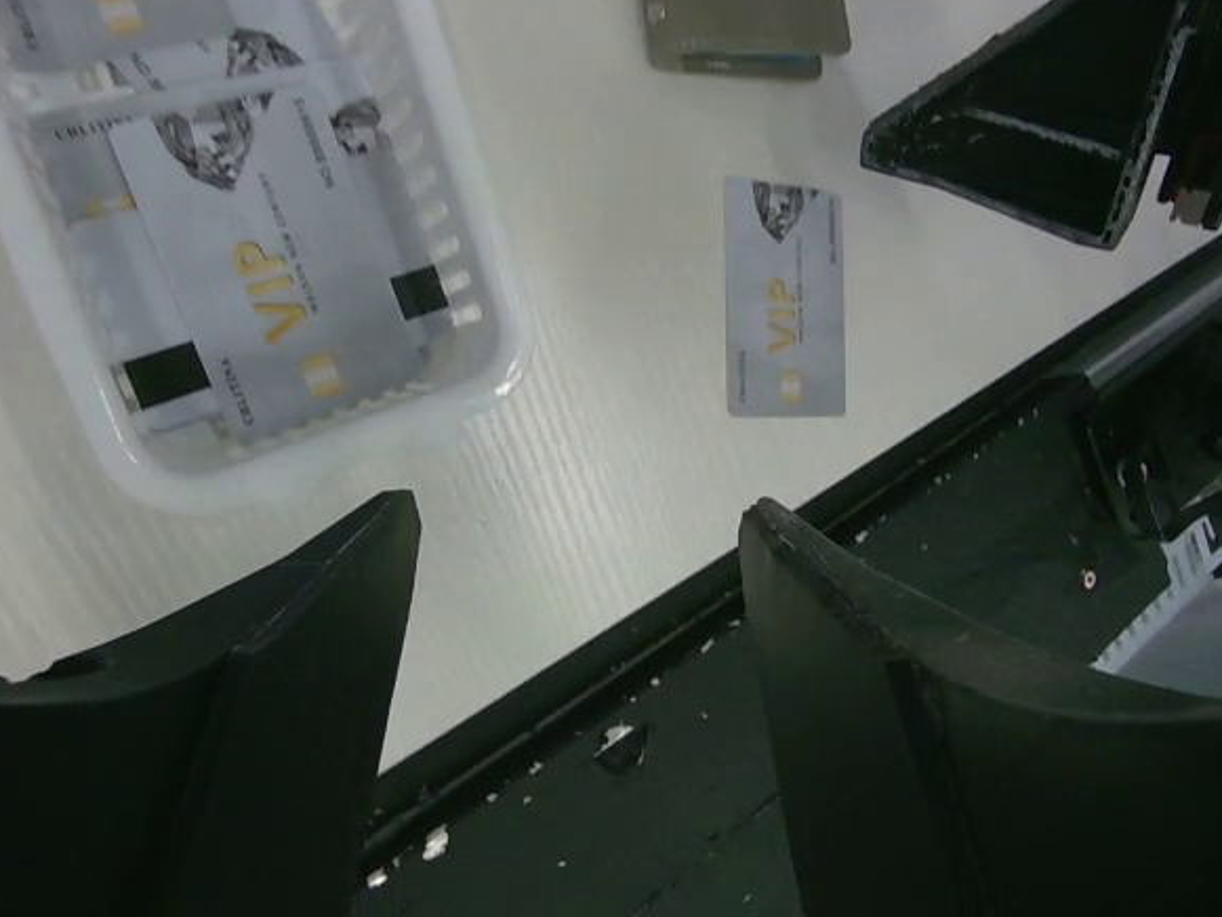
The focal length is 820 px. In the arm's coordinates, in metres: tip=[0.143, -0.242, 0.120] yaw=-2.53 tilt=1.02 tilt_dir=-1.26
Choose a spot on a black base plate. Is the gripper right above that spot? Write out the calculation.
Black base plate: pixel (1021, 539)
Where the gripper would land: (424, 503)
Error right in the picture ≈ 0.257 m
Error up in the picture ≈ -0.019 m
Picture right, in the arm's axes = (cos(yaw), sin(yaw)) = (cos(-2.53), sin(-2.53)) = (-0.819, -0.574)
Picture up, in the arm's axes = (-sin(yaw), cos(yaw)) = (0.574, -0.819)
Move = error right * picture right + error up * picture up = 0.257 * (-0.819, -0.574) + (-0.019) * (0.574, -0.819) = (-0.221, -0.132) m
Target = tip + move = (0.143, -0.242) + (-0.221, -0.132) = (-0.078, -0.374) m
Length of the move = sqrt((-0.221)^2 + (-0.132)^2) = 0.257 m
Lined up (within 0.02 m)? 0.257 >= 0.02, so no
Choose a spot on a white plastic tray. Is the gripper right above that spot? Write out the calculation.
White plastic tray: pixel (484, 308)
Where the gripper would land: (424, 503)
Error right in the picture ≈ 0.006 m
Error up in the picture ≈ 0.052 m
Picture right, in the arm's axes = (cos(yaw), sin(yaw)) = (cos(-2.53), sin(-2.53)) = (-0.819, -0.574)
Picture up, in the arm's axes = (-sin(yaw), cos(yaw)) = (0.574, -0.819)
Move = error right * picture right + error up * picture up = 0.006 * (-0.819, -0.574) + 0.052 * (0.574, -0.819) = (0.025, -0.046) m
Target = tip + move = (0.143, -0.242) + (0.025, -0.046) = (0.168, -0.288) m
Length of the move = sqrt(0.025^2 + (-0.046)^2) = 0.052 m
Lined up (within 0.02 m)? 0.052 >= 0.02, so no
